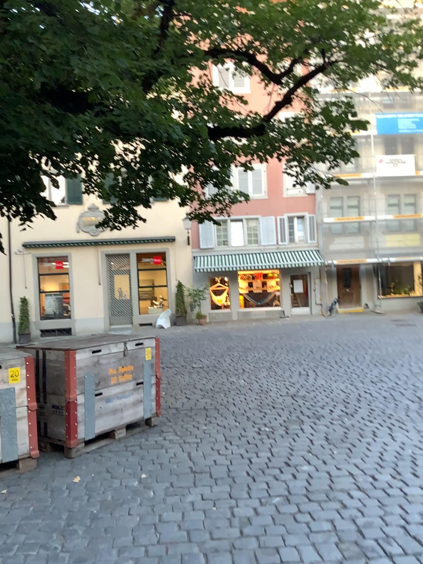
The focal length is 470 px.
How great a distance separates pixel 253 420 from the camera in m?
4.80

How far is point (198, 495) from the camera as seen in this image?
321 centimetres

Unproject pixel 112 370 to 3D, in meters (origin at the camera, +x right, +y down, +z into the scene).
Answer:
(-0.96, 0.93, 4.59)

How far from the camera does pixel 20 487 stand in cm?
346

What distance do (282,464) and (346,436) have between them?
34.8 inches

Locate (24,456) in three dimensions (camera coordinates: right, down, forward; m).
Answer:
(-1.52, 1.47, 3.80)

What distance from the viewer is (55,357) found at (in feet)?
14.0

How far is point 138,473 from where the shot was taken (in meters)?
3.61

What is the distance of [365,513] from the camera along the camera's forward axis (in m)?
2.89

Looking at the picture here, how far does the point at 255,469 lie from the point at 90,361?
178 centimetres

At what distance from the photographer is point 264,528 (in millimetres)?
2766

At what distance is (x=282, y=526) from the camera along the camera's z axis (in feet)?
9.12

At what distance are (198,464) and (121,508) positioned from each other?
0.84 meters

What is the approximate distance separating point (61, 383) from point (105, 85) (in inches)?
101

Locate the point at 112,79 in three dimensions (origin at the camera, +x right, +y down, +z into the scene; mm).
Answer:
(-750, -1500, 3566)

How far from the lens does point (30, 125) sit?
4.02 m
